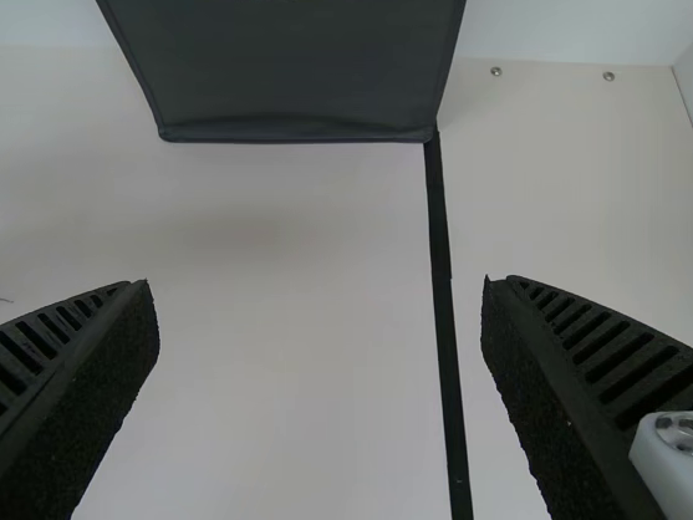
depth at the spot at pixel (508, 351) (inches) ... 3.9
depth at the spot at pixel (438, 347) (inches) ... 17.4
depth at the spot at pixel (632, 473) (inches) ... 2.5
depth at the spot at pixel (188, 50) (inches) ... 16.5
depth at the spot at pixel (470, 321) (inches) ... 17.8
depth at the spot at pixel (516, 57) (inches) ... 23.5
